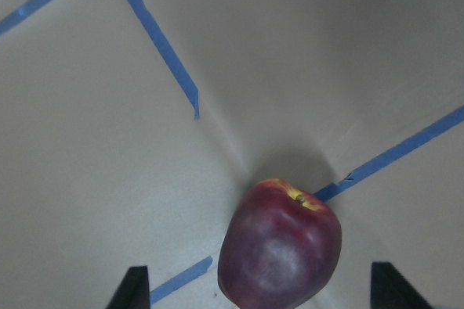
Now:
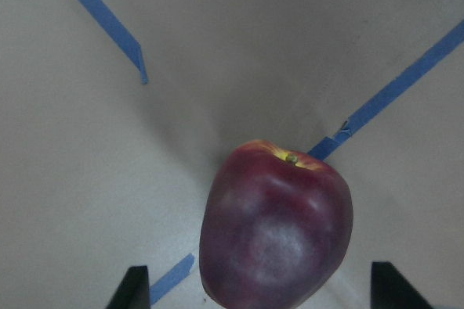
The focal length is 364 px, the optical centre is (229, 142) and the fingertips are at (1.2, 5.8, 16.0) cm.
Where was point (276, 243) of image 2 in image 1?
[278, 261]
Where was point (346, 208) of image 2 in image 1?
[335, 243]
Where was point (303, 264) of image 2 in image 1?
[296, 279]
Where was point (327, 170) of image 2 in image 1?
[325, 212]
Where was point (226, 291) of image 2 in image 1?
[236, 289]
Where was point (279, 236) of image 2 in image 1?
[281, 256]
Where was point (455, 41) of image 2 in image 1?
[450, 124]
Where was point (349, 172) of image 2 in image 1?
[347, 214]
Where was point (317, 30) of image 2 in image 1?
[338, 99]
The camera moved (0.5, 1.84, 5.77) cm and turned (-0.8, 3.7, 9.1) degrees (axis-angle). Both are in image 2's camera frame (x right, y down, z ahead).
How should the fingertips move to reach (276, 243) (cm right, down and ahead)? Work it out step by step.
Same point in image 1: (278, 261)
Lens distortion: small
Corrected for the turn = (278, 261) rotated by (0.8, -3.7, -9.1) degrees = (272, 247)
Shift in x = 272 - 276 = -4 px, too small to triangulate
Depth by eye: about 15.4 cm
Right of the camera = (x - centre x) * depth / focal length = (276 - 229) * 15.4 / 364 = 2.0 cm
Down from the camera = (y - centre y) * depth / focal length = (243 - 142) * 15.4 / 364 = 4.3 cm
From the fingertips = (right, down, depth) - fingertips = (2.0, 4.3, 15.4) - (1.2, 5.8, 16.0) = (0.8, -1.5, -0.6) cm
Between the fingers? maybe
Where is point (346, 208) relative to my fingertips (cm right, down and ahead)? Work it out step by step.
Same point in image 1: (335, 243)
Lens distortion: small
Corrected for the turn = (335, 243) rotated by (0.8, -3.7, -9.1) degrees = (324, 220)
Shift in x = 324 - 346 = -22 px
Pixels from centre = 324 - 229 = 95 px
Depth = (focal length * move right - pixels from centre * move ahead) / shift = (364 * 0.5 - 95 * 5.77) / (-22) = (182 - 548.15) / (-22) = -366.15 / (-22) = 16.6 cm
Right of the camera = (x - centre x) * depth / focal length = (346 - 229) * 16.6 / 364 = 5.3 cm
Down from the camera = (y - centre y) * depth / focal length = (208 - 142) * 16.6 / 364 = 3.0 cm
From the fingertips = (right, down, depth) - fingertips = (5.3, 3.0, 16.6) - (1.2, 5.8, 16.0) = (4.1, -2.8, 0.6) cm
Between the fingers? no
